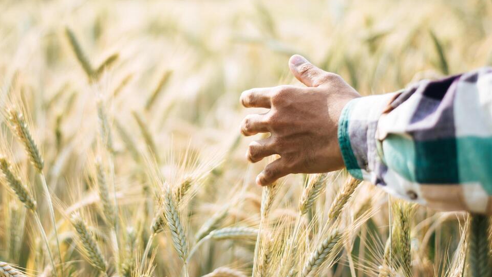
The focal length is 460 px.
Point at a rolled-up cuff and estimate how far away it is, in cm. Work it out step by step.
Location: (361, 134)
Opposite edges: (356, 178), (367, 95)
Span in pixels = √((367 - 356)² + (178 - 95)²) = 84 px
True span ≈ 9.0 cm
Distance = focal length · true span / span in pixels = 460 · 9.0 / 84 = 49.3 cm
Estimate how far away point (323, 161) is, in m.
0.516
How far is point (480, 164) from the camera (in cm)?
47.5
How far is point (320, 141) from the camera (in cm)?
51.5
